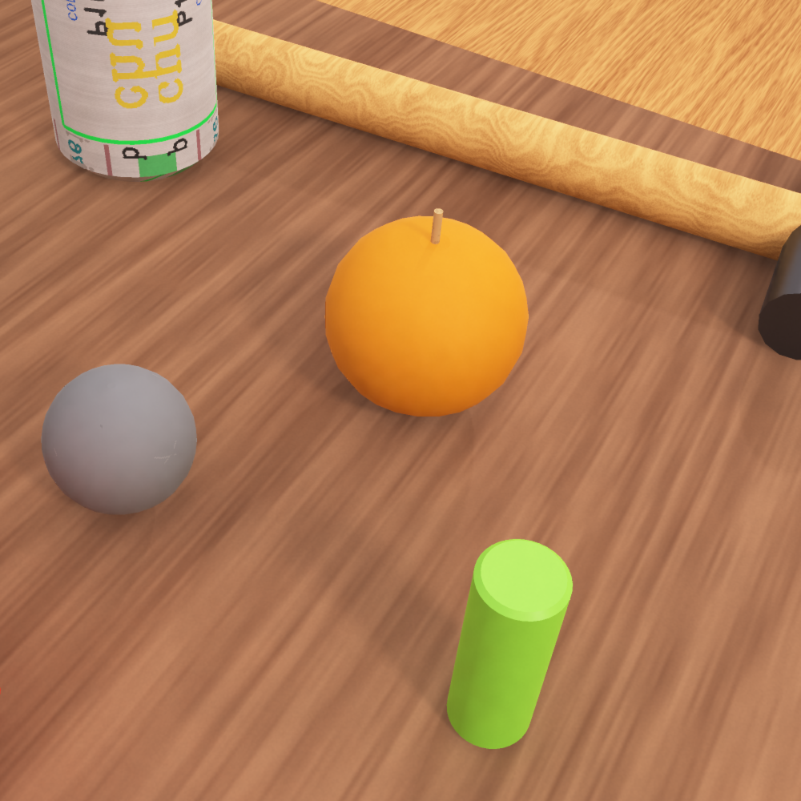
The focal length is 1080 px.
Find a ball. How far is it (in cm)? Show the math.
Location: (118, 439)
Opposite edges: (64, 494), (172, 385)
Size in pixels = sqrt((172 - 64)^2 + (494 - 385)^2) = 153 px
True size: about 3.9 cm
Distance from the camera = focal length * true size / size in pixels = 1080 * 3.9 / 153 = 27.5 cm
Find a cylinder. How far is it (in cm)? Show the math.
Location: (507, 641)
Opposite edges: (460, 634), (551, 653)
Size in pixels = sqrt((551 - 460)^2 + (653 - 634)^2) = 93 px
True size: about 2.0 cm
Distance from the camera = focal length * true size / size in pixels = 1080 * 2.0 / 93 = 23.2 cm
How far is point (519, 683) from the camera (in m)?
0.231
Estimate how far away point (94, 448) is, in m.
0.266
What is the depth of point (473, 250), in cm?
29.9
